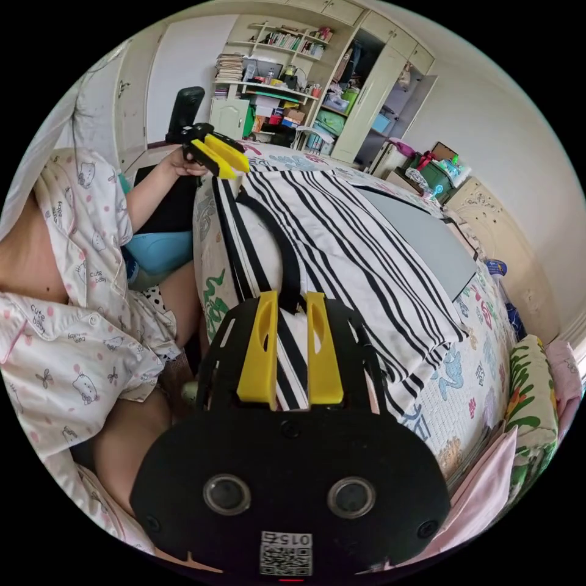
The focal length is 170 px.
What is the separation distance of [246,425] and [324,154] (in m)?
3.587

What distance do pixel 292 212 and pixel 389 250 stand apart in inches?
9.36

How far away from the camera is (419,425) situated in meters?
0.205

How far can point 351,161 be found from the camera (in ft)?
8.594

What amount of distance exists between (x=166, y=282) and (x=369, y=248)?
0.692m

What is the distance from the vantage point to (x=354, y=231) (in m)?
0.353

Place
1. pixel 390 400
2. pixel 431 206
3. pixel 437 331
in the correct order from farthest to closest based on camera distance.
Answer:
pixel 431 206, pixel 437 331, pixel 390 400

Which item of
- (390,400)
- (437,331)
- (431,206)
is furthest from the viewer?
(431,206)

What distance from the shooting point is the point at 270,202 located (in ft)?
1.072

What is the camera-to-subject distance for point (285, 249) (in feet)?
0.844

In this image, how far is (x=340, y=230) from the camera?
33.7 centimetres

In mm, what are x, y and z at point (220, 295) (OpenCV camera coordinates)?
(-130, -3, 302)

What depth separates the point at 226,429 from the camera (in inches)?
1.71

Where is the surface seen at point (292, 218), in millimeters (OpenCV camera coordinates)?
(3, -152, 314)

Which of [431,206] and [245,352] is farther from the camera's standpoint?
[431,206]

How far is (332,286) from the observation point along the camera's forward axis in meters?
0.258

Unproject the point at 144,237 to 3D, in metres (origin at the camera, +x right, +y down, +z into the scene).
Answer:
(-0.618, -0.252, 0.549)

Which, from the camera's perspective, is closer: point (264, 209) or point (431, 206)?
point (264, 209)

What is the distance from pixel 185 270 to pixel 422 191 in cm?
261.5

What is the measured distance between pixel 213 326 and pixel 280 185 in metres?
0.366

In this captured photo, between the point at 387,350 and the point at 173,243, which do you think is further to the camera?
the point at 173,243

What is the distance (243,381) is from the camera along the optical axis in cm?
6.4

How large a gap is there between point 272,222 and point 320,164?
70.6cm
